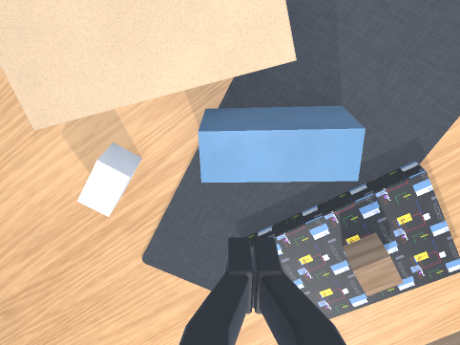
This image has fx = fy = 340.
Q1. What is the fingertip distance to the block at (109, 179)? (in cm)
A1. 22.3 cm

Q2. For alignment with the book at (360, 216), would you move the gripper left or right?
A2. Right

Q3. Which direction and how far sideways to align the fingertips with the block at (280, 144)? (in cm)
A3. Right: 3.3 cm

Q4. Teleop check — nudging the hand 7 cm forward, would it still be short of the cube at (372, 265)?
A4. Yes

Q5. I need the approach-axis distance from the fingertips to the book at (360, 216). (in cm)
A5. 19.1 cm

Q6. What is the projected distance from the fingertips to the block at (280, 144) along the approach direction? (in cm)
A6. 14.8 cm

